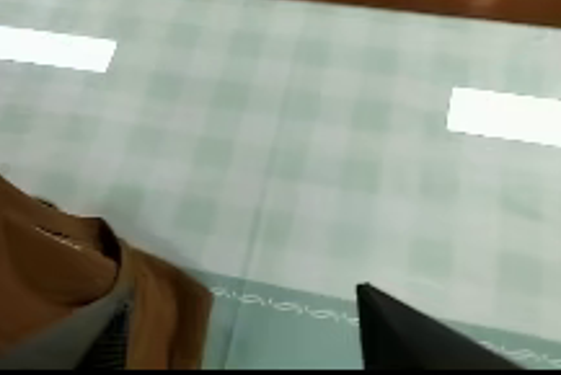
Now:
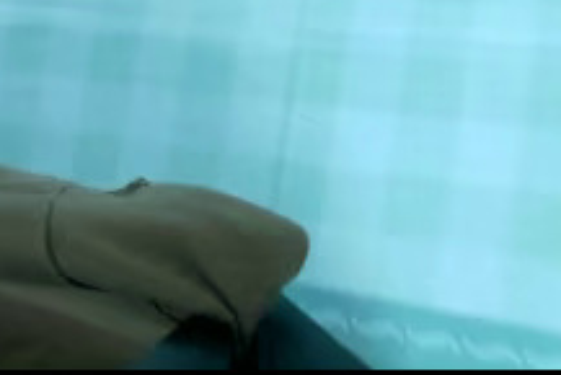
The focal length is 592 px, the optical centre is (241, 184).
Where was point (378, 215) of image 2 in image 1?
[331, 236]
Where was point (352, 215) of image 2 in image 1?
[314, 235]
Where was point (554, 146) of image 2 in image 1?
[443, 202]
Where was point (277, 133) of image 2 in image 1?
[265, 180]
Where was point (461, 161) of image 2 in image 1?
[386, 206]
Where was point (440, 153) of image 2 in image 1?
[373, 201]
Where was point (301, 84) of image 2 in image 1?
[283, 152]
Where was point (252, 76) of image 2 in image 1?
[250, 144]
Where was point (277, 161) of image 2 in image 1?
[263, 198]
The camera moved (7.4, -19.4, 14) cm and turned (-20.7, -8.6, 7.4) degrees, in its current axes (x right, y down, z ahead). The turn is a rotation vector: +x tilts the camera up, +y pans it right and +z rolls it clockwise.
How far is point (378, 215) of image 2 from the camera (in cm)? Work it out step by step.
Same point in image 1: (331, 236)
Lens distortion: small
With the camera's turn undone = (331, 236) rotated by (20.7, 8.6, -7.4) degrees = (423, -4)
Disparity in y = -4 - 215 = -219 px
Pixels from centre = -4 - 184 = -188 px
Depth = (focal length * move down - pixels from centre * move ahead) / disparity = (592 * (-19.4) - (-188) * 14) / (-219) = (-11484.8 - (-2632)) / (-219) = -8852.8 / (-219) = 40.4 cm
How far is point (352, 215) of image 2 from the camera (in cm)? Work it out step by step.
Same point in image 1: (314, 235)
Lens distortion: small
With the camera's turn undone = (314, 235) rotated by (20.7, 8.6, -7.4) degrees = (404, -2)
Disparity in y = -2 - 215 = -217 px
Pixels from centre = -2 - 184 = -186 px
Depth = (focal length * move down - pixels from centre * move ahead) / disparity = (592 * (-19.4) - (-186) * 14) / (-217) = (-11484.8 - (-2604)) / (-217) = -8880.8 / (-217) = 40.9 cm
